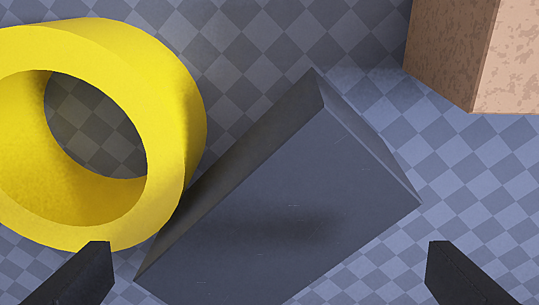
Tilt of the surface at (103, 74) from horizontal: 0°
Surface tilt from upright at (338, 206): 90°
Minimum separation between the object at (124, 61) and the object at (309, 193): 0.004 m
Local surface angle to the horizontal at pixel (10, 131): 90°
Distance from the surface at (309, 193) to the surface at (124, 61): 0.088 m
